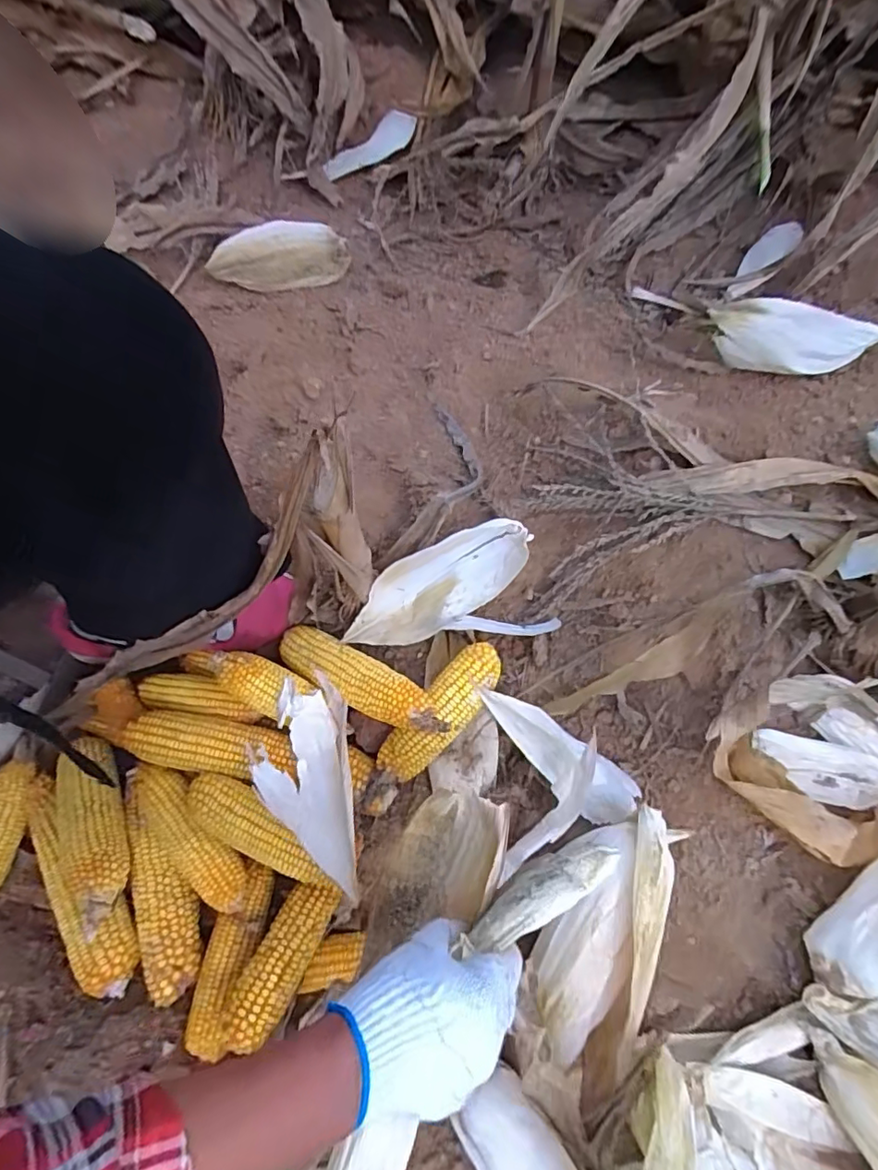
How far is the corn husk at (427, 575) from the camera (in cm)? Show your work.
Endpoints: (343, 642), (529, 533)
Actual size: about 22.7 cm
Apparent size = sqrt((529 - 343)^2 + (642 - 533)^2) = 216 px
Focal length: about 560 px
Distance = focal length * actual size / apparent size = 560 * 22.7 / 216 = 58.9 cm
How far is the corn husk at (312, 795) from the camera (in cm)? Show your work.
Endpoints: (329, 687), (347, 903)
Actual size: about 19.9 cm
Apparent size = sqrt((347 - 329)^2 + (903 - 687)^2) = 217 px
Distance = focal length * actual size / apparent size = 560 * 19.9 / 217 = 51.4 cm
